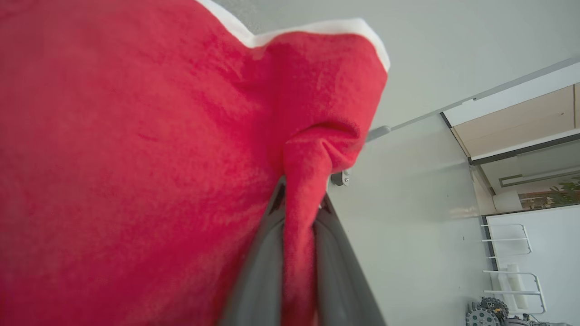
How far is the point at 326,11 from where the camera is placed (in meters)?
0.518

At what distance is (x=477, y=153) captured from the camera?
11.207 ft

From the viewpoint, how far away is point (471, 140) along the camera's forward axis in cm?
325.7

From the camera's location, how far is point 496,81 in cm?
58.7

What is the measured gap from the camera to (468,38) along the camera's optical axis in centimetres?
50.8

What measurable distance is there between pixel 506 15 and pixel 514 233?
3481 mm

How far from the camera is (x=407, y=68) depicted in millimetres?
599

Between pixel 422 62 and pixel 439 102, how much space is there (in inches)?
6.68

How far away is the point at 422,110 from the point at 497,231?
3318 millimetres

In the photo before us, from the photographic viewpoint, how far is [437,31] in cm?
51.0

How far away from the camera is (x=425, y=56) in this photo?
564 mm

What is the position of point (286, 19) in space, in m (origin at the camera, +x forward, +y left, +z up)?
(0.545, 0.006, 0.352)

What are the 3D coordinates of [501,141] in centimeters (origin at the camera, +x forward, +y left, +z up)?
(312.7, -308.0, 29.9)

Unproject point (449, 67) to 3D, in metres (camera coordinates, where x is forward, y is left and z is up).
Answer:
(0.577, -0.424, 0.250)

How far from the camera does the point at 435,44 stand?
53.4 centimetres
